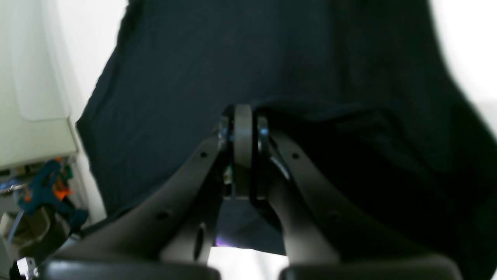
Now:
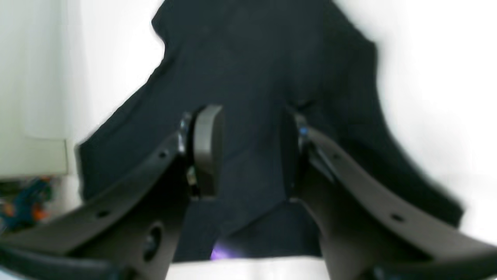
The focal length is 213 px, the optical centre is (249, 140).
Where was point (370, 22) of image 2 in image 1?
out of view
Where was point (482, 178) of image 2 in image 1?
out of view
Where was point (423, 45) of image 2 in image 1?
out of view
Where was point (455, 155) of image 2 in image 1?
out of view
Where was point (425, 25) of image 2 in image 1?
out of view
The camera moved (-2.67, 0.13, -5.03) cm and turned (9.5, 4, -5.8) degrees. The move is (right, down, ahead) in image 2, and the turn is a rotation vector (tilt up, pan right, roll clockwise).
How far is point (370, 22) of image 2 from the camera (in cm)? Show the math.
Match in image 1: out of view, so can't triangulate
Depth ≈ 23.0 cm
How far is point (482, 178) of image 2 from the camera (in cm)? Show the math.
Match in image 1: out of view, so can't triangulate
Depth ≈ 17.5 cm
